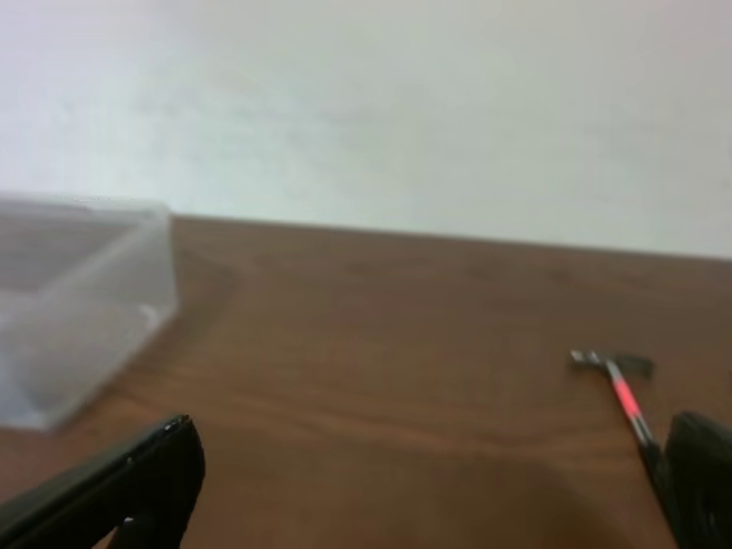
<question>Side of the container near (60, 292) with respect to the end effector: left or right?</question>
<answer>left</answer>
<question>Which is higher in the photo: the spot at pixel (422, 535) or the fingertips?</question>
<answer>the fingertips</answer>
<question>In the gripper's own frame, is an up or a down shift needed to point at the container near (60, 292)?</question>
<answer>down</answer>
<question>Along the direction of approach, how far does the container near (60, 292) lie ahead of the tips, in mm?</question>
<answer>194 millimeters</answer>
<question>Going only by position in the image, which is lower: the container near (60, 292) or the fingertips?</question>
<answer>the fingertips</answer>
